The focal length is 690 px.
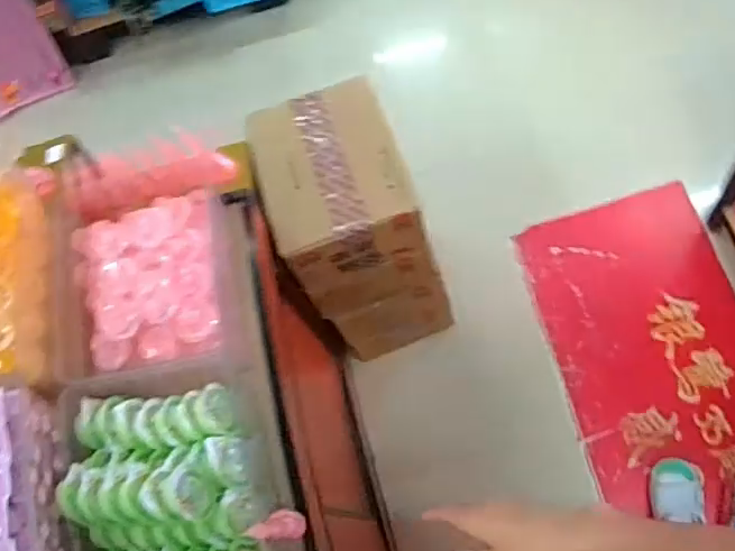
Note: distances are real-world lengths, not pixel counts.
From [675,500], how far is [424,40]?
1391 millimetres

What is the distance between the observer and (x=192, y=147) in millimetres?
967

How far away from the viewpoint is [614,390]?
1.502m

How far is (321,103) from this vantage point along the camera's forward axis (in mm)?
1216

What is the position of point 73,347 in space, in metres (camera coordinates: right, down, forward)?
(-0.404, 0.116, 0.896)

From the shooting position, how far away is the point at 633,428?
4.766 feet

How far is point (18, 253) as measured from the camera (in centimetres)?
85.0

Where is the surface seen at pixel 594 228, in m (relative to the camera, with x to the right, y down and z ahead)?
(0.569, -0.105, 1.675)

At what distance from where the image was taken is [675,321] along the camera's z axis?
152.5 cm

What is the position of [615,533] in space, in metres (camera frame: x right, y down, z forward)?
(0.194, 0.221, 0.517)

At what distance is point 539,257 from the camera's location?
5.422 feet

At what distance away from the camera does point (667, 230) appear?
1.633m

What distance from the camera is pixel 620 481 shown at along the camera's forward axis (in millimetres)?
1403
